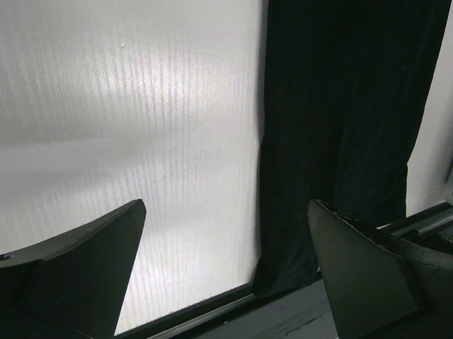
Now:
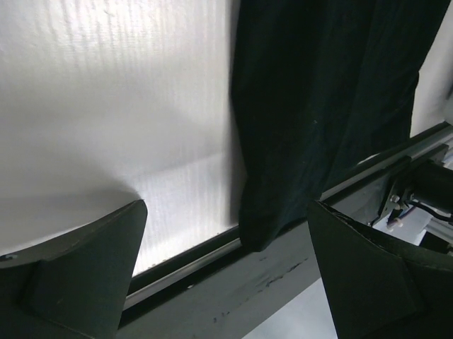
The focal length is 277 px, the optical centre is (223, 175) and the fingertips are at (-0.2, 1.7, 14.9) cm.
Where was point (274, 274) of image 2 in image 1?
[293, 325]
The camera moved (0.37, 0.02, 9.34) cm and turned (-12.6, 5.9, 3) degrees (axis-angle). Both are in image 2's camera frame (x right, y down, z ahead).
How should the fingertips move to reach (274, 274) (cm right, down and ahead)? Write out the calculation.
Same point in image 1: (293, 325)
Lens distortion: small
With the camera's turn undone = (293, 325) rotated by (12.6, -5.9, -3) degrees = (264, 249)
Disparity in y = 249 - 274 = -25 px
Pixels from centre = 249 - 175 = 74 px
Depth = (focal length * move down - pixels from centre * move ahead) / disparity = (277 * 0.02 - 74 * 9.34) / (-25) = (5.54 - 691.16) / (-25) = -685.62 / (-25) = 27.4 cm
Right of the camera = (x - centre x) * depth / focal length = (274 - 223) * 27.4 / 277 = 5.0 cm
Down from the camera = (y - centre y) * depth / focal length = (274 - 175) * 27.4 / 277 = 9.8 cm
Offset = (right, down, depth) - fingertips = (5.0, 9.8, 27.4) - (-0.2, 1.7, 14.9) = (5.2, 8.1, 12.5) cm
Between the fingers? no
